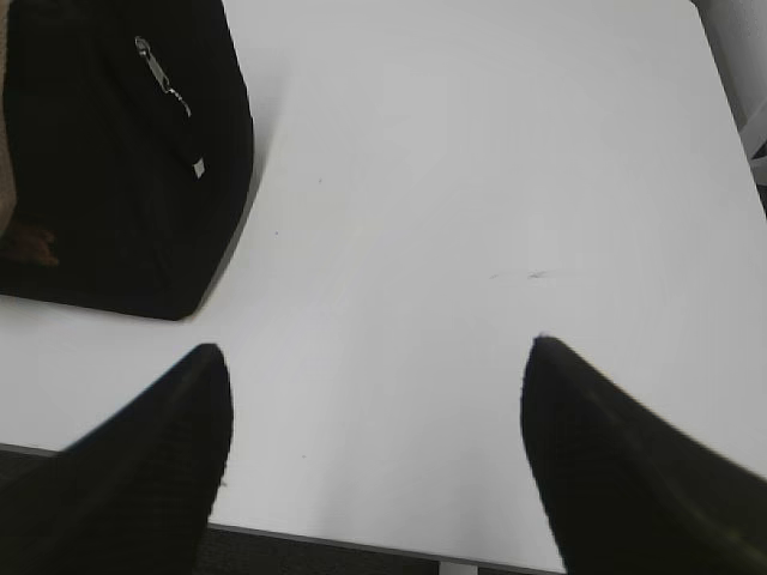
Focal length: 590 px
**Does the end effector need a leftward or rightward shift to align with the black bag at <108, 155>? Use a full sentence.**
In the photo, the black bag at <108, 155> is found to the left of the gripper.

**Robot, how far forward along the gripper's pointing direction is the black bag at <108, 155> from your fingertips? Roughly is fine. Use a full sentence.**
The axial distance from the jaws to the black bag at <108, 155> is 7 inches.

